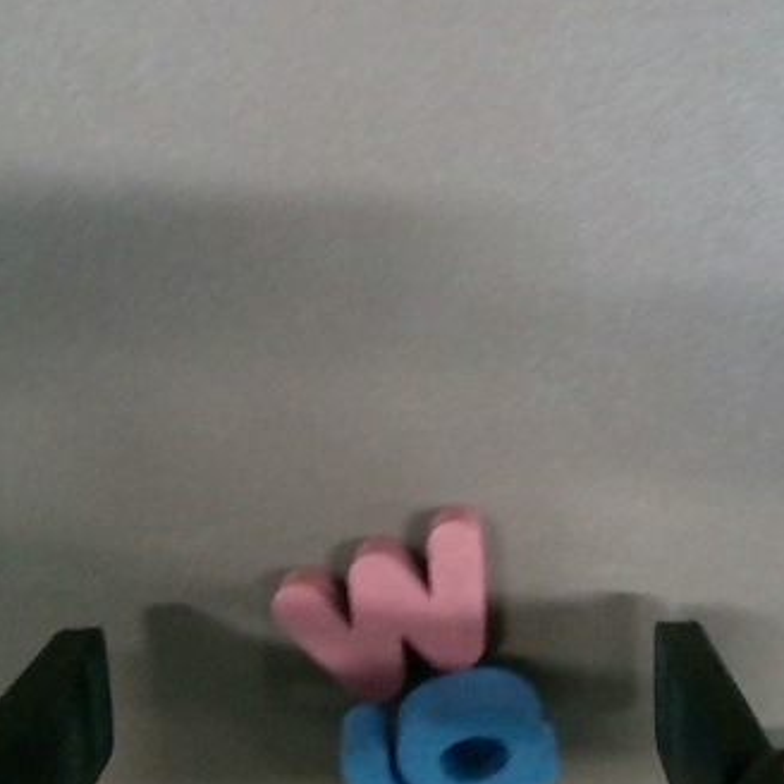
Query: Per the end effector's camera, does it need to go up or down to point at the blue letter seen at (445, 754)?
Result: down
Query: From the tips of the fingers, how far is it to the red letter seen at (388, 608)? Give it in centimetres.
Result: 1.6
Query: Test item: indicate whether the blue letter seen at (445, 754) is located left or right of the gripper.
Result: right
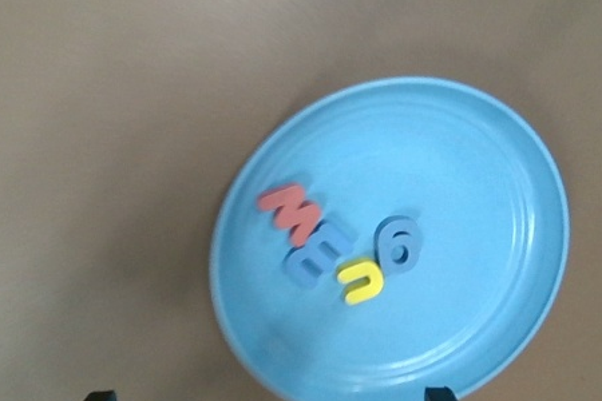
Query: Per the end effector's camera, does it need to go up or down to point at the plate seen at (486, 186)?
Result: up
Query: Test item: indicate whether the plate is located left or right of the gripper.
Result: right
